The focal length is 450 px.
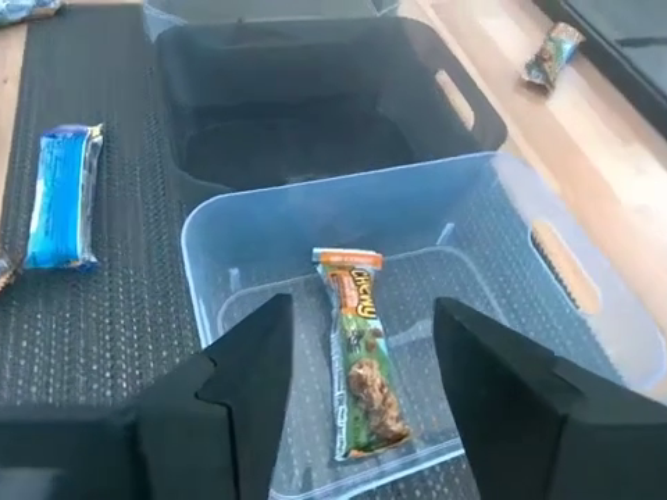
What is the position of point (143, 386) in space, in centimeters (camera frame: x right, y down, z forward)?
(-10.0, 7.2, 23.4)

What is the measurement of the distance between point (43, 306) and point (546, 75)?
478mm

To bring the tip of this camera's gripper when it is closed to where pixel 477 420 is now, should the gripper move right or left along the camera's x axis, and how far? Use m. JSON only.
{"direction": "right", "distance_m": 0.019}

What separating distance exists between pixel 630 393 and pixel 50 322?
271 mm

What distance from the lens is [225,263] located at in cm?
25.9

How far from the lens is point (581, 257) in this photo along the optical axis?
0.799 ft

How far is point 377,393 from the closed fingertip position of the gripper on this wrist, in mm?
127

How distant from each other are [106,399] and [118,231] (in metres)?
0.11

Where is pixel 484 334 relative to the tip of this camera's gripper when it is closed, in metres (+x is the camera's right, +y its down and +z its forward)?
(0.020, -0.003, -0.025)

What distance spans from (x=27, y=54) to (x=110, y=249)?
0.737 ft

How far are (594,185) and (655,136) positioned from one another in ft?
0.39

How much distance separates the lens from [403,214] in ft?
0.93

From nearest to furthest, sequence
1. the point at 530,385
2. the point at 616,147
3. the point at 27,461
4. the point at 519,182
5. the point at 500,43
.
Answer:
the point at 27,461 < the point at 530,385 < the point at 519,182 < the point at 616,147 < the point at 500,43

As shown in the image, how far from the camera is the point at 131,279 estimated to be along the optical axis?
269 mm

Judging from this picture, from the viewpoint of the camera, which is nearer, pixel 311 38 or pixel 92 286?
pixel 92 286

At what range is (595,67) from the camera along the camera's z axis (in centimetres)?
50.1

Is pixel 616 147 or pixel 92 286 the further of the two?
pixel 616 147

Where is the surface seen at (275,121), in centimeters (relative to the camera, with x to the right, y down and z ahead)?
(-4.8, -10.6, 36.9)

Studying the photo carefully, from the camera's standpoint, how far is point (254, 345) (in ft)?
0.26

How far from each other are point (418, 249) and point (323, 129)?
0.434 feet

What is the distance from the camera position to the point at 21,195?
0.956 ft

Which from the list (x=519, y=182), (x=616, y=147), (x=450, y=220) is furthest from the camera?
(x=616, y=147)

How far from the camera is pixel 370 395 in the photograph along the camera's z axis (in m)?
0.22

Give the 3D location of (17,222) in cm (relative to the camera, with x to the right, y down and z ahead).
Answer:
(-20.1, -1.7, 27.9)

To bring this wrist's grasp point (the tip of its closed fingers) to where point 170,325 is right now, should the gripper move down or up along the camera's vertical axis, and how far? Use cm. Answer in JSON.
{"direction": "down", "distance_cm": 2.5}

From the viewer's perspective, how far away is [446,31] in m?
0.50

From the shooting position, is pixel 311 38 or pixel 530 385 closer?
pixel 530 385
